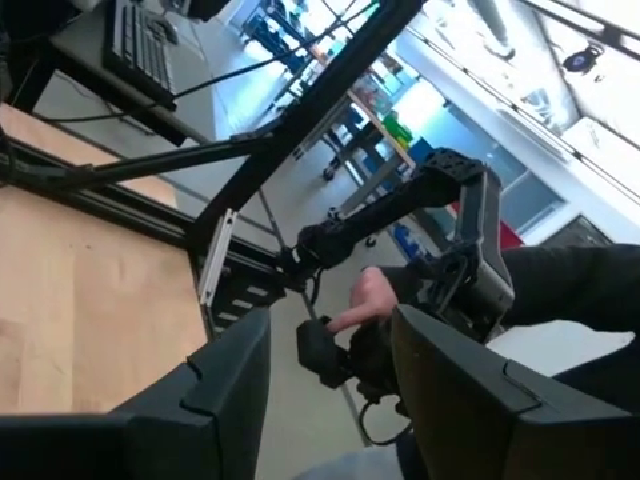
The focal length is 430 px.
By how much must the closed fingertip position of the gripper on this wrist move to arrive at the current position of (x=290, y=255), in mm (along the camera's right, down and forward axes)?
(-64, 11, 762)

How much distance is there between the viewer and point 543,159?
16.874 feet

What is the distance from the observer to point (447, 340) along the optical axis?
84 mm

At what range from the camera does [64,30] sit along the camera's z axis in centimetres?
75.0

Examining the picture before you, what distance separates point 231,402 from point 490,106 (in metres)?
5.87

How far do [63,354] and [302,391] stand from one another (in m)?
1.89

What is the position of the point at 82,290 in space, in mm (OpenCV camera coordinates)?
(-276, 58, 481)

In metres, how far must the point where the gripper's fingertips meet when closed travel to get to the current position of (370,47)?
0.54

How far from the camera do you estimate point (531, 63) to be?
16.522 feet

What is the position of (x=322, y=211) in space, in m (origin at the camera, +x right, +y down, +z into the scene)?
(0.011, -0.277, 4.214)

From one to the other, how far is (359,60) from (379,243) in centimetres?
376.8

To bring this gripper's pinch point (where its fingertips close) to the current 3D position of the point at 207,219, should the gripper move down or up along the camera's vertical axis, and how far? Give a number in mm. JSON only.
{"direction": "up", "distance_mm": 53}

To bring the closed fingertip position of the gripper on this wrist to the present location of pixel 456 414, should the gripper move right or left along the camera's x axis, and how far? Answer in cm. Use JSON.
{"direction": "right", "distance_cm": 2.1}

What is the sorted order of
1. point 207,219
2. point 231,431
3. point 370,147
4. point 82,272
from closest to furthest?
point 231,431, point 82,272, point 207,219, point 370,147

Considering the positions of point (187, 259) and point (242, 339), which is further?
point (187, 259)

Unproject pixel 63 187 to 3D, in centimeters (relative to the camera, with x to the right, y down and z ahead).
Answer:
(-33.1, -6.8, 53.2)

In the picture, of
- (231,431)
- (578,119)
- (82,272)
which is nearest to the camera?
(231,431)

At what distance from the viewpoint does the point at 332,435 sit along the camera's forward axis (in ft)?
6.96

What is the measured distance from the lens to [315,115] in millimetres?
607

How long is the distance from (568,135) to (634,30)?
8.862 feet

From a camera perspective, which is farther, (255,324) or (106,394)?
(106,394)

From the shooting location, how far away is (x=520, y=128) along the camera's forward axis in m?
5.26

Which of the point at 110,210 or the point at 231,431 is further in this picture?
the point at 110,210

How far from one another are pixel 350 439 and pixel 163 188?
1875 millimetres

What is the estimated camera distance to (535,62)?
5.01 m

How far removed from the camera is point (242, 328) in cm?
9.0

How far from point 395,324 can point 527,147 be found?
227.76 inches
